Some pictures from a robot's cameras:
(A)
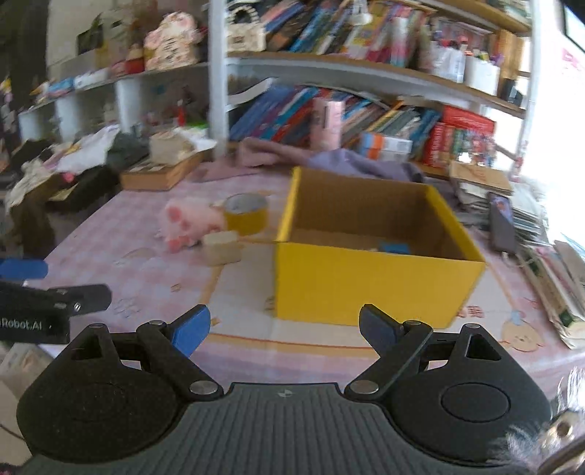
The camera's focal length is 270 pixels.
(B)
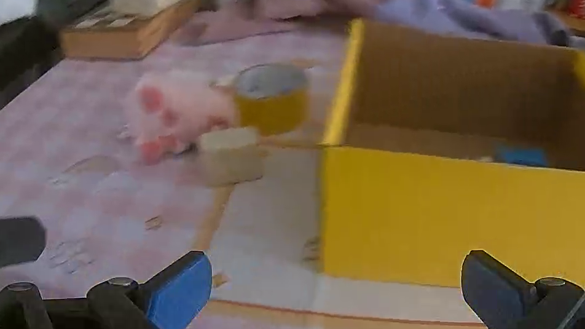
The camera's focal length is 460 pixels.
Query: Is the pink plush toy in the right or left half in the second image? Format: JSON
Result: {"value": "left"}
